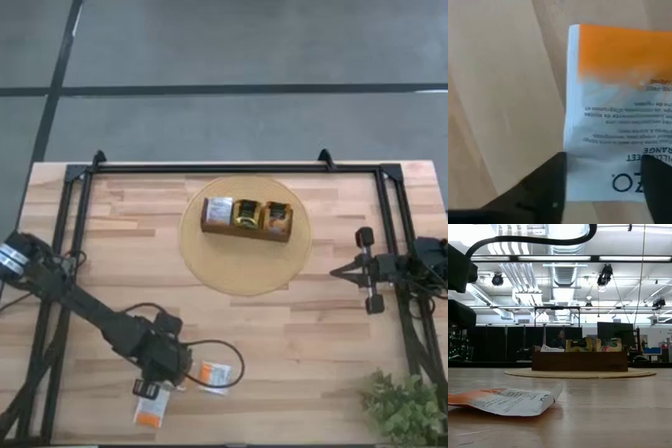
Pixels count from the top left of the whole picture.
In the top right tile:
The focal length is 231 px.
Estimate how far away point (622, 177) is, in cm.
10.8
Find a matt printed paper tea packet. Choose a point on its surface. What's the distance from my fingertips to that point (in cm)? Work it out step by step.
Where the fingertips would meet: at (606, 164), depth: about 11.0 cm
Matt printed paper tea packet: at (640, 111), depth: about 10.1 cm
Ahead = object depth - fingertip depth = 10.1 - 11.0 = -0.9 cm
Right of the fingertips: about 1.4 cm
Down from the fingertips: about -2.5 cm
Total distance = sqrt(ahead^2 + right^2 + down^2) = sqrt((-0.9)^2 + 1.4^2 + (-2.5)^2) = 3.0 cm
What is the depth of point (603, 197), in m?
0.111
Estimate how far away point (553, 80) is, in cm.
10.7
